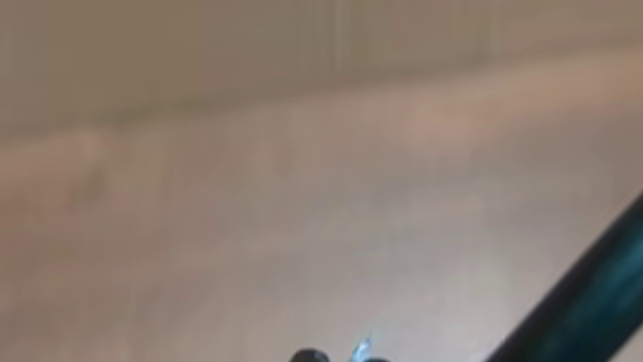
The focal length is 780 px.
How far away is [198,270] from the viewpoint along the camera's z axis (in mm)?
656

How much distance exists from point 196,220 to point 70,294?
117 mm

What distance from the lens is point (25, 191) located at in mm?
703

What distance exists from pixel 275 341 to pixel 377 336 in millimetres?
81

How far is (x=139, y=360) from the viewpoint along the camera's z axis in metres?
0.618

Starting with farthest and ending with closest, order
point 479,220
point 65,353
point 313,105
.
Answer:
point 313,105 → point 479,220 → point 65,353

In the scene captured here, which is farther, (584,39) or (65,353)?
(584,39)

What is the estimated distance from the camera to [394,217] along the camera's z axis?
67.4cm

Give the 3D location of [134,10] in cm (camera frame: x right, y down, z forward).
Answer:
(-15.2, -14.0, 63.2)

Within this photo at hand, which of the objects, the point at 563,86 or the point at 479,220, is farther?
the point at 563,86

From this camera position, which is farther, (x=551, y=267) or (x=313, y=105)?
(x=313, y=105)

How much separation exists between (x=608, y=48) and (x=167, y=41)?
434 millimetres

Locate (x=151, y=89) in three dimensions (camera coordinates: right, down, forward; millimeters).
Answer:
(-155, -85, 712)

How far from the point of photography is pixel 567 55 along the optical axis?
76.1cm

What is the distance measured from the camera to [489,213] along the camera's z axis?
673 millimetres

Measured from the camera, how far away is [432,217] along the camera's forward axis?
2.207 feet

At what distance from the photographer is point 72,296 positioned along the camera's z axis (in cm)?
64.9

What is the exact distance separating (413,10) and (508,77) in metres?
0.132

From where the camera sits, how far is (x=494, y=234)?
662mm

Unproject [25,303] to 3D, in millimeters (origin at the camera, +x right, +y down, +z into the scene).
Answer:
(-240, 98, 647)

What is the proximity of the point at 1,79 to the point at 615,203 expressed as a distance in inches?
21.45

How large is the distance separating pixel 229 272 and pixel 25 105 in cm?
24.4

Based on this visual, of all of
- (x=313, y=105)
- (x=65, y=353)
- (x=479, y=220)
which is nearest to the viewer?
(x=65, y=353)
